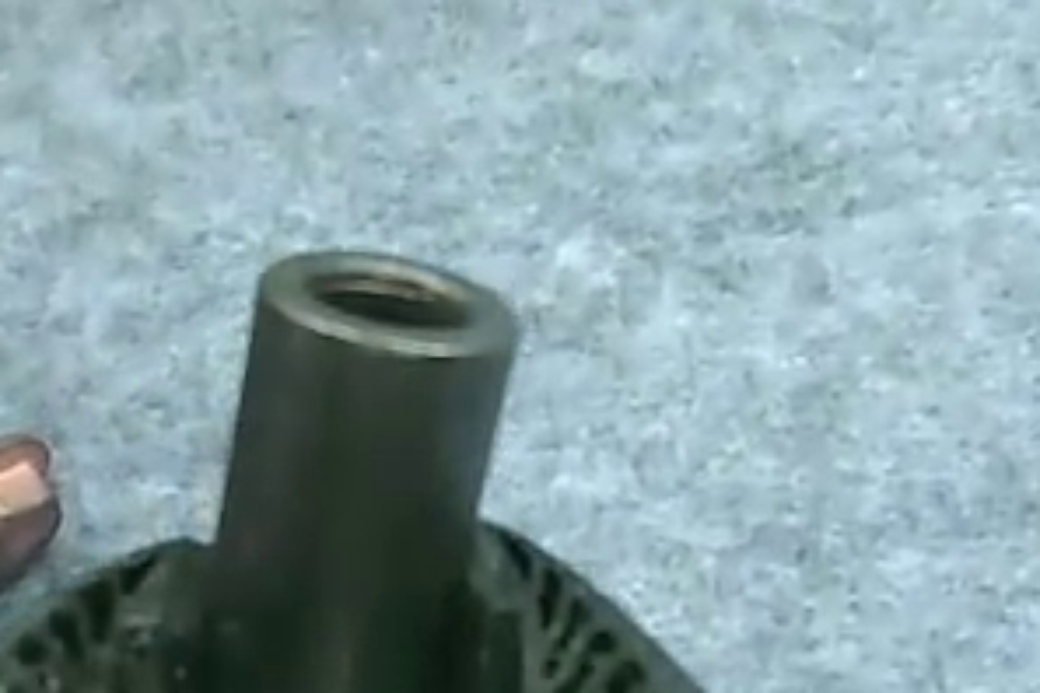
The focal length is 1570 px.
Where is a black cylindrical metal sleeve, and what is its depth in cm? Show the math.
Pixel: (376, 351)
Endpoints: (225, 499), (472, 549)
Size in pixels = √((472 − 225)² + (549 − 499)²) = 252 px
Physical size ≈ 1.8 cm
Distance from the camera = focal length × physical size / size in pixels = 1570 × 1.8 / 252 = 11.2 cm
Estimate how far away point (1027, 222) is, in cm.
20.2
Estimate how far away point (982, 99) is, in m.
0.208
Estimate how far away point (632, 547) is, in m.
0.192
